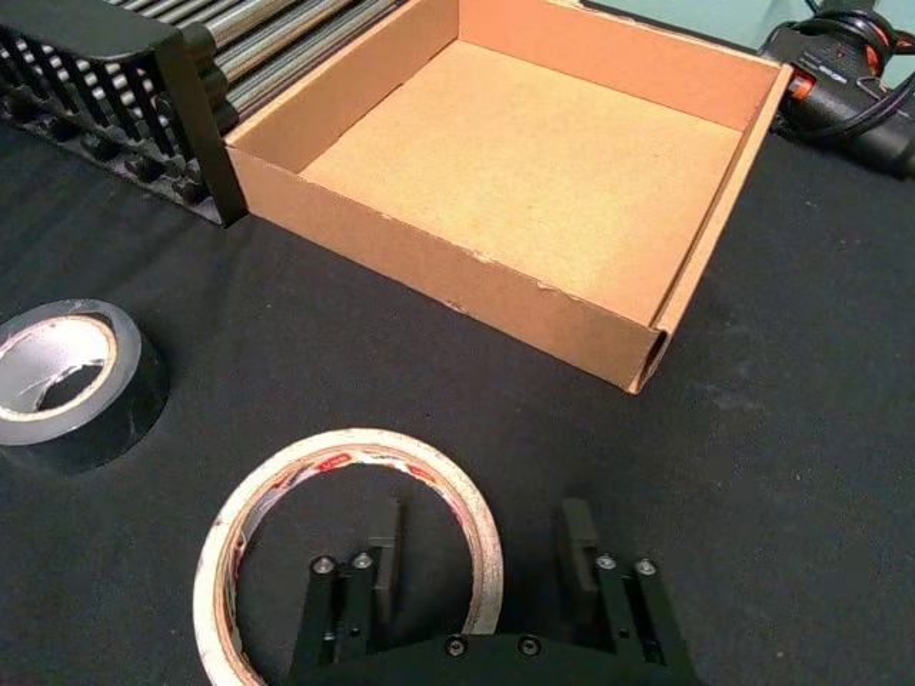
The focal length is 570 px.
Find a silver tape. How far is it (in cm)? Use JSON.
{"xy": [86, 415], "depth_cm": 18.1}
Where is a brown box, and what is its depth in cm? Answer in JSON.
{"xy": [531, 170], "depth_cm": 28.8}
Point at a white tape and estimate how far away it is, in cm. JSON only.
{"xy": [238, 532], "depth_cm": 17.8}
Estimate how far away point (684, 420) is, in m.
0.21
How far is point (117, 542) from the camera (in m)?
0.18
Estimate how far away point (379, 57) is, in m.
0.30
